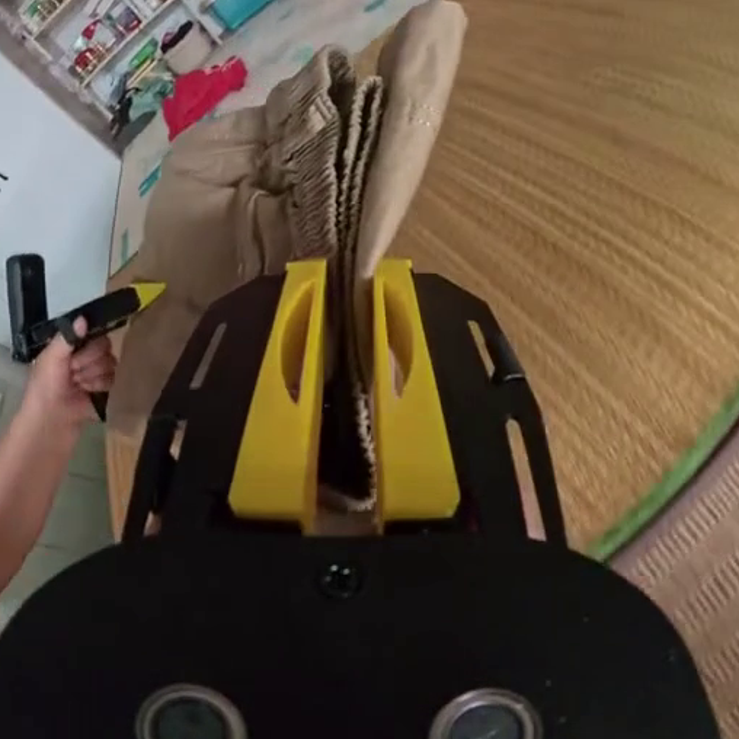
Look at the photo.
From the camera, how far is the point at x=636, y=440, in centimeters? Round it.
approx. 30 cm

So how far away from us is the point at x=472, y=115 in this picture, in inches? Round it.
approx. 20 in

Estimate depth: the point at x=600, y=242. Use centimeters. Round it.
approx. 36 cm

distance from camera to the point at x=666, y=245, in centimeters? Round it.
approx. 33 cm

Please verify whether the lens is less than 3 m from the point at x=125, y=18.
yes

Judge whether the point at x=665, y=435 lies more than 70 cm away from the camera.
no

